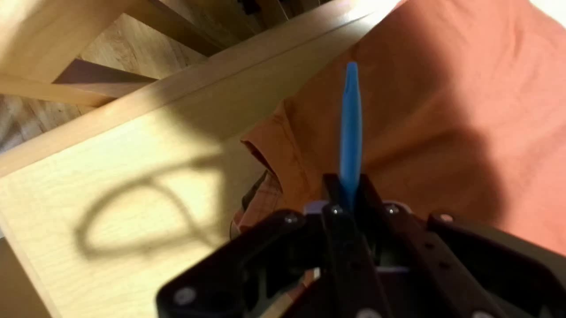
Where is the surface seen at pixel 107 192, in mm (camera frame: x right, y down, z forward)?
(-186, 34, 339)

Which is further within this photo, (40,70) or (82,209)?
(82,209)

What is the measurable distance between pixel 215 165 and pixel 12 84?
166mm

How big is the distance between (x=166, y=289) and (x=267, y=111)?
229 millimetres

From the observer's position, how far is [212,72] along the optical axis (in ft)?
0.977

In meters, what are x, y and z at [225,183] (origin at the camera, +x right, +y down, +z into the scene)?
(-0.060, 0.023, 0.322)

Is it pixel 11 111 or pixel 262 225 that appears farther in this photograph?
pixel 11 111

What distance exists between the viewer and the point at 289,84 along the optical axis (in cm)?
29.2

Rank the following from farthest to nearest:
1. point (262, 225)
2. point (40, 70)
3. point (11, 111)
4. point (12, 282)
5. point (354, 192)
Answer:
point (11, 111), point (12, 282), point (40, 70), point (354, 192), point (262, 225)

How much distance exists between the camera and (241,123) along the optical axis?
12.02 inches

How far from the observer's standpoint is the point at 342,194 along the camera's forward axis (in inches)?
5.69

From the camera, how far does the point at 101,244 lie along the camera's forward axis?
35.5cm

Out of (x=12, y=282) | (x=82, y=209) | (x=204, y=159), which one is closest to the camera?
(x=204, y=159)

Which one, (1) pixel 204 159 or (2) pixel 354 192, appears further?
(1) pixel 204 159

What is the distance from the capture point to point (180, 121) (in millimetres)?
312

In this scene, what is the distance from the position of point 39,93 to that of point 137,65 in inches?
36.54

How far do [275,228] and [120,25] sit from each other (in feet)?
3.934

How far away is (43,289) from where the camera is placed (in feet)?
1.242

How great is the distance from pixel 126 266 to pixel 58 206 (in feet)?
0.318

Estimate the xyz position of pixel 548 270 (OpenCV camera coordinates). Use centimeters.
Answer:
(7.6, 3.2, 9.3)

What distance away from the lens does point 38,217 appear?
35.5 cm

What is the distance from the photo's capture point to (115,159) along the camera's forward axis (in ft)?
1.079

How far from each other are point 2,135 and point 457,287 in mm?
1600
